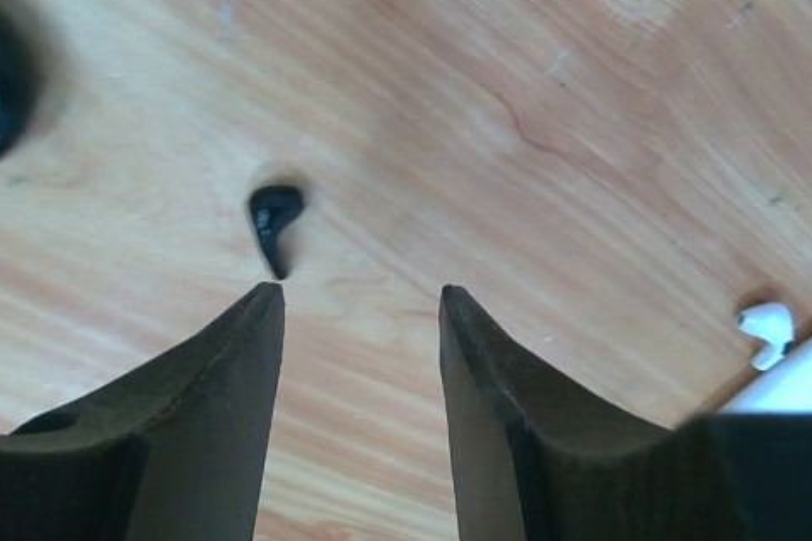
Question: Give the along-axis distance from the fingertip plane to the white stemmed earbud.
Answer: 1.4in.

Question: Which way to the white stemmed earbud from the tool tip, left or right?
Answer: Right.

